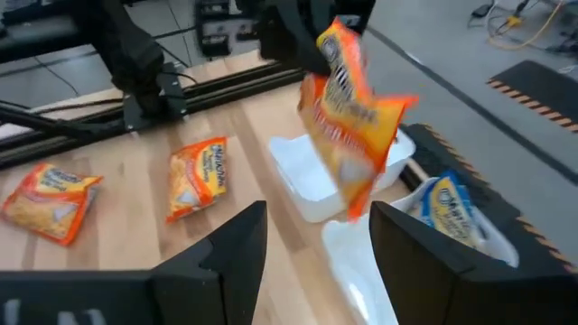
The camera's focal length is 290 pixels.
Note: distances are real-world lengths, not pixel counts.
How far off is the point at (120, 161) from the point at (271, 78)? 37.0 centimeters
How far off is the point at (438, 292) from the point at (80, 255)? 52.2 centimeters
How far off is the point at (461, 51) from the point at (533, 180)? 134.0 centimeters
distance camera the point at (120, 161) 55.5 centimeters
Please tell me the depth of the point at (438, 292) as seen from the camera. 6.4 centimeters
